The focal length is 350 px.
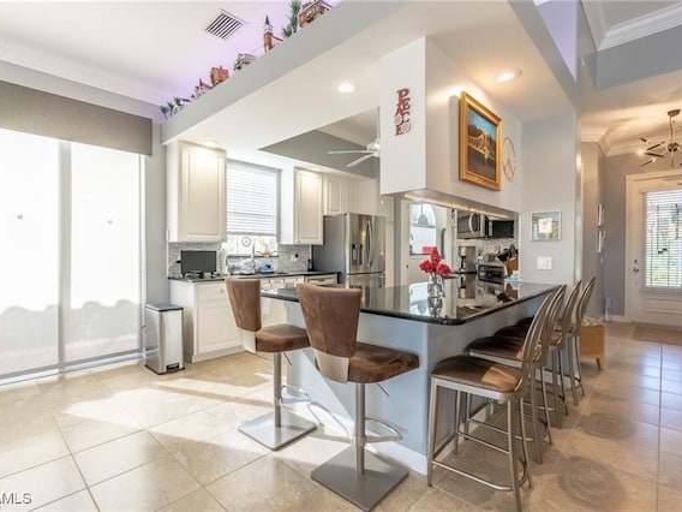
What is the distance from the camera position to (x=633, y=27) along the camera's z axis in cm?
348

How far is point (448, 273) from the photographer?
8.50 ft

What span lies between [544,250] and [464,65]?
201 cm

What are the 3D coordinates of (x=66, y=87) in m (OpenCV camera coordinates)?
(-2.77, -1.70, 3.48)

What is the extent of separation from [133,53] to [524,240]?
14.1 feet

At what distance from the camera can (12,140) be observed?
3.23 metres

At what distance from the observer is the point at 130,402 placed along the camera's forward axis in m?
2.85

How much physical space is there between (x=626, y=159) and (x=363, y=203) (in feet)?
14.4

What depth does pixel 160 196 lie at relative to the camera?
4144 mm

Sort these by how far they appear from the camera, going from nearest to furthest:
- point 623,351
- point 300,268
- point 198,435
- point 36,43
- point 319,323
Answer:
point 319,323 → point 198,435 → point 36,43 → point 623,351 → point 300,268

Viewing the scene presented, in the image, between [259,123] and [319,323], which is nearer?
[319,323]

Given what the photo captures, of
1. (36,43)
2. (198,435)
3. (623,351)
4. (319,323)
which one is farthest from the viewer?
(623,351)

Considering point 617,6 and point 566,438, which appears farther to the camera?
point 617,6

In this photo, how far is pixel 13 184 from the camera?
3.24m

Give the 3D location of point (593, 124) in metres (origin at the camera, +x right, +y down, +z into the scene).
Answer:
(3.28, -1.71, 4.67)

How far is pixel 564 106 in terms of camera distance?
328cm

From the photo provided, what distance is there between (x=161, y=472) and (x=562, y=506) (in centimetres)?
206

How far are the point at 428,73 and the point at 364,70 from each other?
1.71 feet

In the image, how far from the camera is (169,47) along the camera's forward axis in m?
3.29

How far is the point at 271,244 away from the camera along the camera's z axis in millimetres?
5339

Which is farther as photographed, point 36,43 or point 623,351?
point 623,351

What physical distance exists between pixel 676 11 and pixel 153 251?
5.69m

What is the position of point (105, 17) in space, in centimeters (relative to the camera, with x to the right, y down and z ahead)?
(-194, -195, 284)
